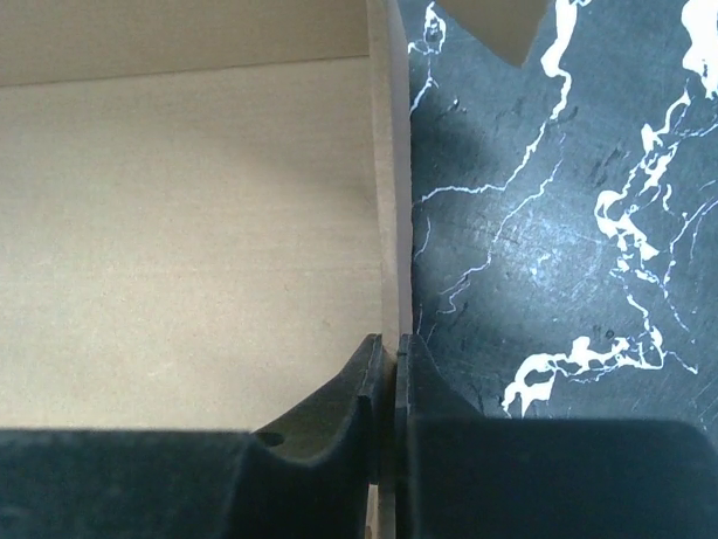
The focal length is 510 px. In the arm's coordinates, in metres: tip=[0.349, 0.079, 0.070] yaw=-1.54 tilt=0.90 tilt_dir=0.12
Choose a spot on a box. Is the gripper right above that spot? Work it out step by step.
Box: pixel (167, 137)
Going straight down, the gripper lands at: (411, 333)
Offset right in the picture ≈ -0.099 m
Offset up in the picture ≈ 0.079 m
Picture right, in the arm's axes = (cos(yaw), sin(yaw)) = (cos(-1.54), sin(-1.54)) = (0.031, -1.000)
Picture up, in the arm's axes = (-sin(yaw), cos(yaw)) = (1.000, 0.031)
Move = offset right × picture right + offset up × picture up = -0.099 × (0.031, -1.000) + 0.079 × (1.000, 0.031) = (0.076, 0.101) m
New position = tip + move = (0.349, 0.079) + (0.076, 0.101) = (0.425, 0.180) m
Distance to move = √(0.076² + 0.101²) = 0.126 m
Lined up (within 0.02 m)? 0.126 ≥ 0.02, so no
